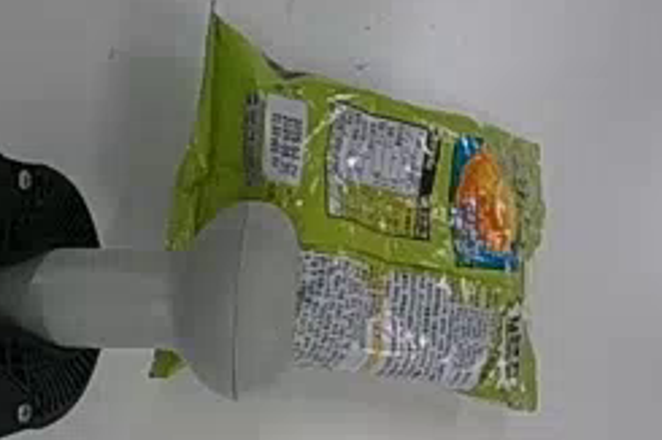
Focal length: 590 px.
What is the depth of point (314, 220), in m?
0.260
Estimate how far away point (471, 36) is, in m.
0.379
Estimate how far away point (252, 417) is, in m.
0.314
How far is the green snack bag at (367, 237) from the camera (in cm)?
29.2
